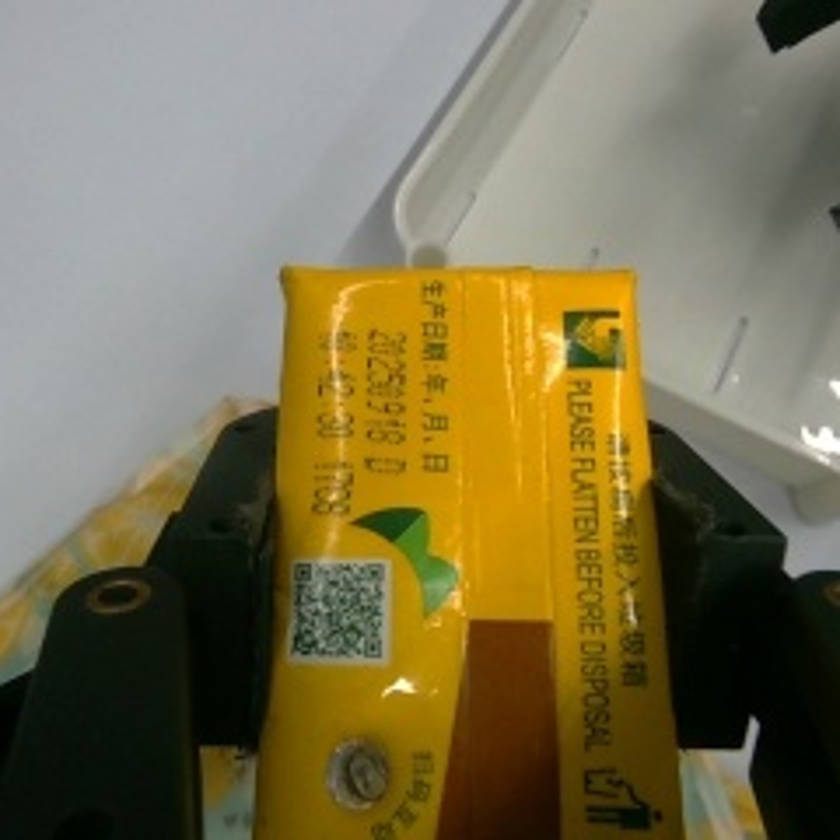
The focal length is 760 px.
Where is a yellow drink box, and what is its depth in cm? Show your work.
Location: (470, 719)
Endpoints: (278, 553), (656, 553)
Size in pixels = 656 − 278 = 378 px
Physical size ≈ 4.0 cm
Depth = focal length × physical size ÷ size in pixels = 760 × 4.0 ÷ 378 = 8.0 cm
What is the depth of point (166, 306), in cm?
30.2
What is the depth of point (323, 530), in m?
0.080
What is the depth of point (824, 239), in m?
0.311
